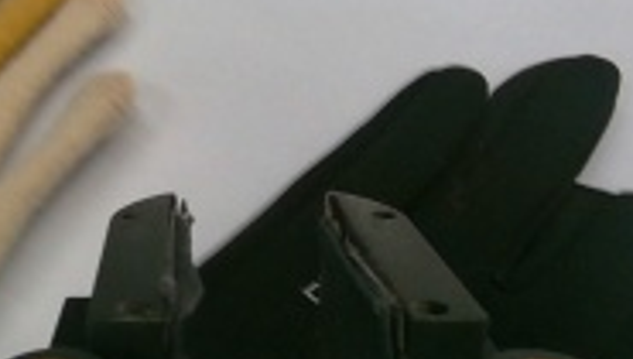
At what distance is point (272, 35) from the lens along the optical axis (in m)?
0.236

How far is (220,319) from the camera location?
7.18 inches

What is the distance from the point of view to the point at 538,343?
18.4 centimetres

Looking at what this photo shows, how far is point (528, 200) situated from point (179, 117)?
0.099 m

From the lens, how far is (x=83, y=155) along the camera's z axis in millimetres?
208

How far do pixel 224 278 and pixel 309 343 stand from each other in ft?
0.090

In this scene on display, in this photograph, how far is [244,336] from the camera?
180 mm

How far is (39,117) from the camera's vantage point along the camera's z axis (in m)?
0.213

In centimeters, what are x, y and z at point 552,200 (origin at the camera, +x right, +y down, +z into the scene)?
(6.0, 0.6, 20.7)

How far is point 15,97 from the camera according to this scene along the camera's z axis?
0.205m

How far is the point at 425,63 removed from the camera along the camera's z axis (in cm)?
23.3

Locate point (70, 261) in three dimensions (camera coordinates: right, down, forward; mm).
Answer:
(-65, 22, 189)

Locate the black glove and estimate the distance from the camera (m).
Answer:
(497, 169), 0.212 m

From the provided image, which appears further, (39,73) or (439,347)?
(39,73)

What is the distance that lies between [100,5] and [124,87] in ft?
0.129

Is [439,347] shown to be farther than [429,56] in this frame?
No

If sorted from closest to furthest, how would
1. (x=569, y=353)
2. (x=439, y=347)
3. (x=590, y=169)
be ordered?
1. (x=439, y=347)
2. (x=569, y=353)
3. (x=590, y=169)
